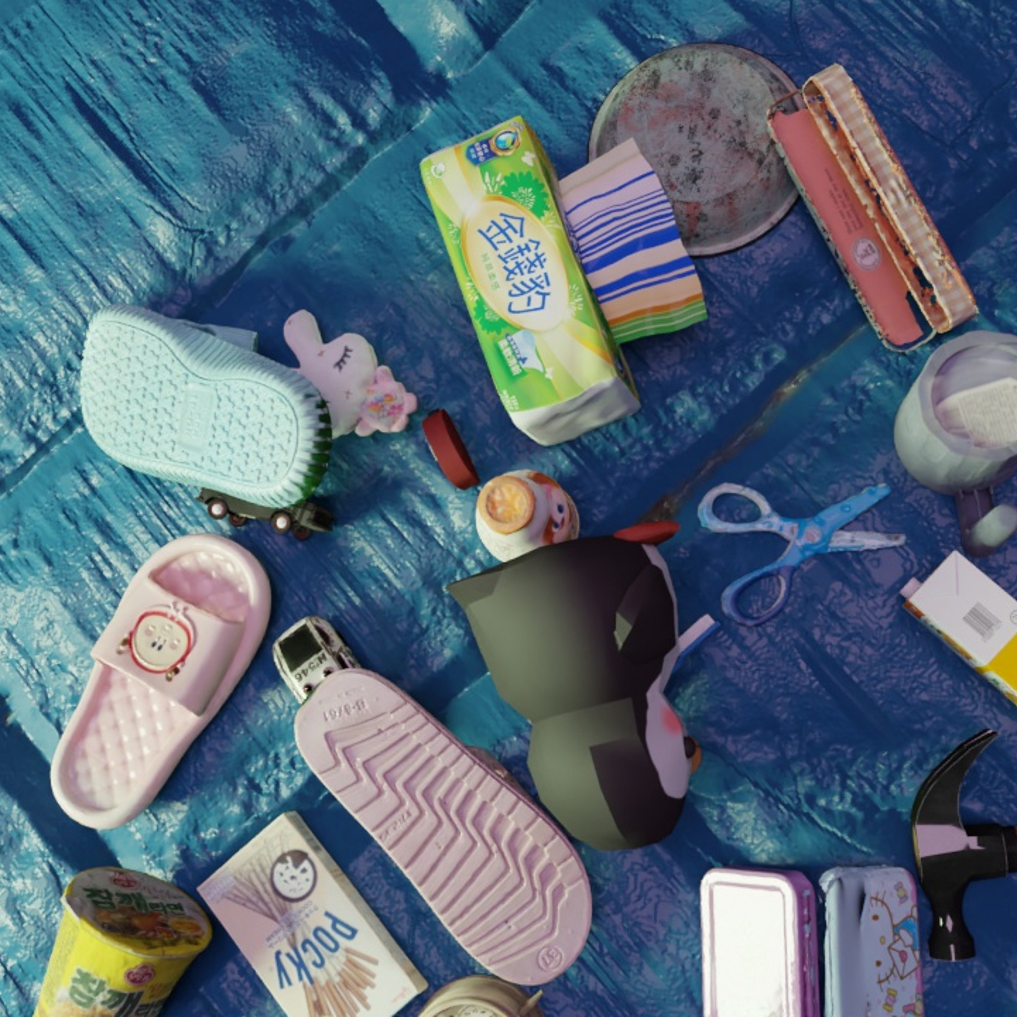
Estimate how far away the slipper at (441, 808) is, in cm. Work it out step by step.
Edge pixels: (327, 676), (573, 964)
True span parallel to the image plane ≈ 24.5 cm
Span in the image = √((573 − 327)² + (964 − 676)²) = 379 px
Focal length ≈ 1300 px
Depth = focal length × true span / span in the image = 1300 × 24.5 / 379 = 84.0 cm
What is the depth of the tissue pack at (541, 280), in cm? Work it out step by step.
Edge pixels: (471, 136), (583, 434)
True span parallel to the image plane ≈ 20.9 cm
Span in the image = √((583 − 471)² + (434 − 136)²) = 318 px
Depth = focal length × true span / span in the image = 1300 × 20.9 / 318 = 85.4 cm
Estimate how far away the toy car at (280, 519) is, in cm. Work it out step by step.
Edge pixels: (205, 509), (333, 520)
True span parallel to the image plane ≈ 8.9 cm
Span in the image = √((333 − 205)² + (520 − 509)²) = 128 px
Depth = focal length × true span / span in the image = 1300 × 8.9 / 128 = 90.4 cm
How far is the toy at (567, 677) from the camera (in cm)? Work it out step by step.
Edge pixels: (563, 542), (629, 849)
True span parallel to the image plane ≈ 19.0 cm
Span in the image = √((629 − 563)² + (849 − 542)²) = 314 px
Depth = focal length × true span / span in the image = 1300 × 19.0 / 314 = 78.7 cm
